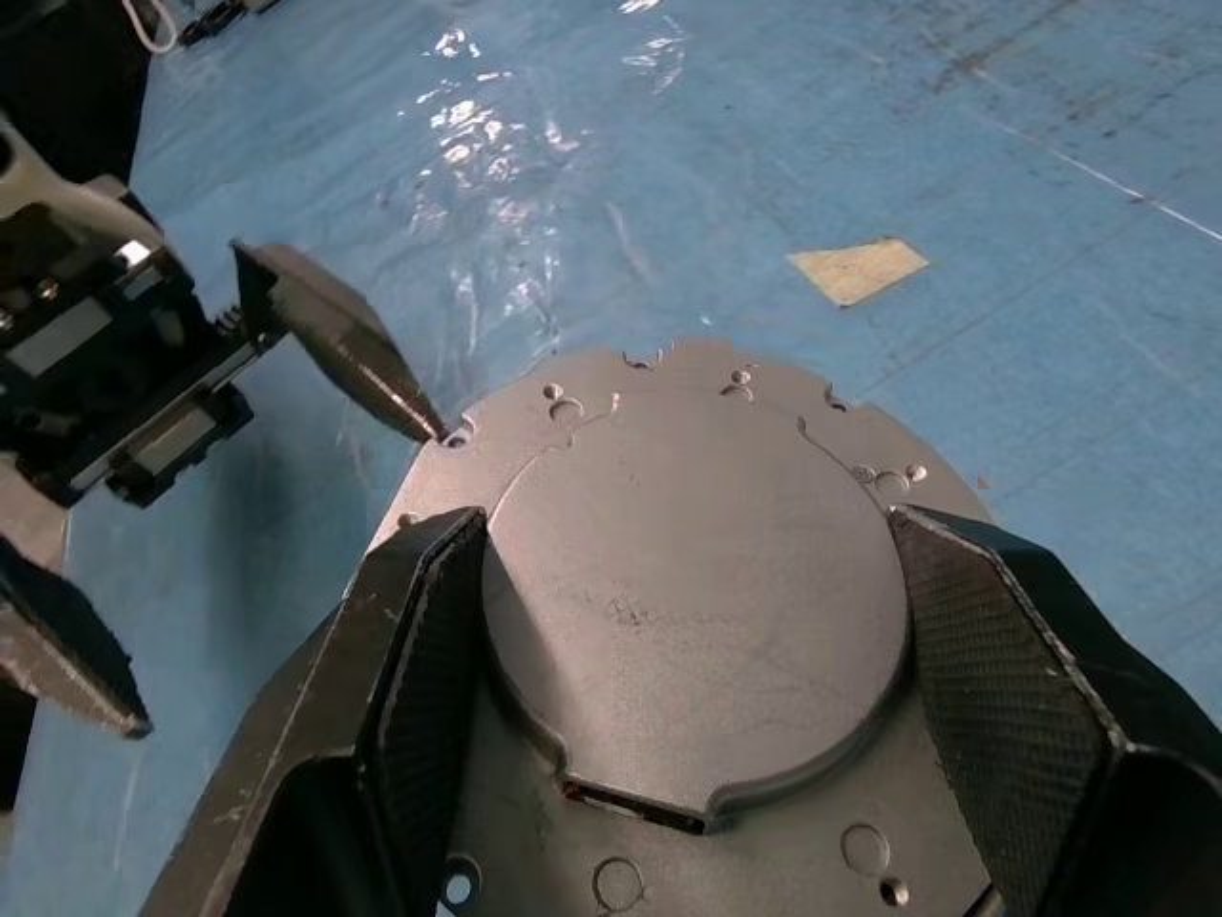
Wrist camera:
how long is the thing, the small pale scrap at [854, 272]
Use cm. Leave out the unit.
2.9
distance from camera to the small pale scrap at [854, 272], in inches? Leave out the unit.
7.8
